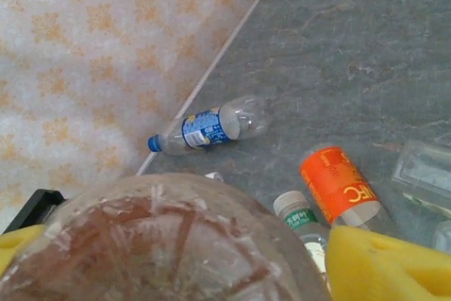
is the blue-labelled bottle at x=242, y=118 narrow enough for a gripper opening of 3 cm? Nope
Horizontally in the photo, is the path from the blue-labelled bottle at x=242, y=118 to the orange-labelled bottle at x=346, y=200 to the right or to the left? Right
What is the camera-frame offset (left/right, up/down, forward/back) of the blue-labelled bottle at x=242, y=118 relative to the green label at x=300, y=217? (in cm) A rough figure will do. Left: 5 cm; up: 11 cm; forward: 13 cm
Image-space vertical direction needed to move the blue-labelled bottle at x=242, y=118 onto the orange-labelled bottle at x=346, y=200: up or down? Down
